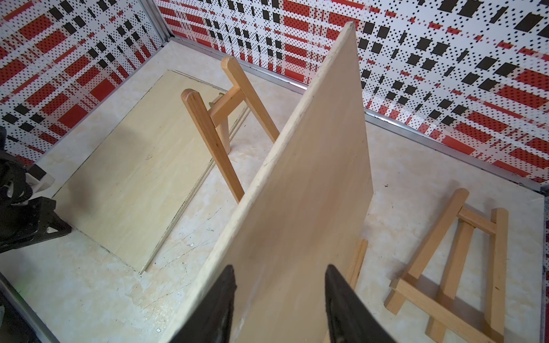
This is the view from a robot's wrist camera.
the wooden strip at [356, 257] left/right of gripper: right
forward TCP travel left to the thin plywood board at [312, 183]: 79 mm
the thin plywood board at [312, 183] lateral displacement from the fingertips: right 29 mm
the wooden strip at [356, 257] depth (from camera): 338 mm
wrist frame vert delta from the gripper axis to the thin plywood board at [312, 183]: up 4 mm
